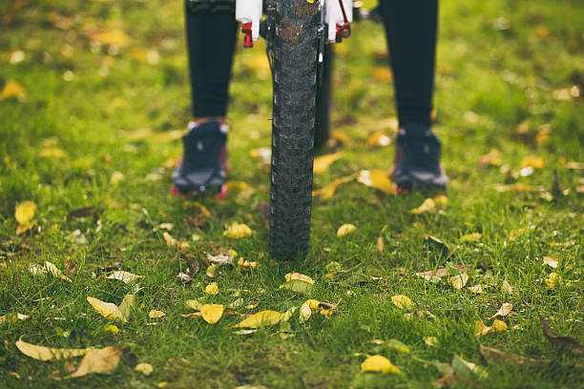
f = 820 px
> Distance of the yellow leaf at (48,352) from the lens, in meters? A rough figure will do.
It's roughly 1.05 meters from the lens.
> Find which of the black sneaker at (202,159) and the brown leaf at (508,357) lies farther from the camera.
That would be the black sneaker.
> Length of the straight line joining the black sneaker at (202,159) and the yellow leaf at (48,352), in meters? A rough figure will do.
I get 0.49 meters.
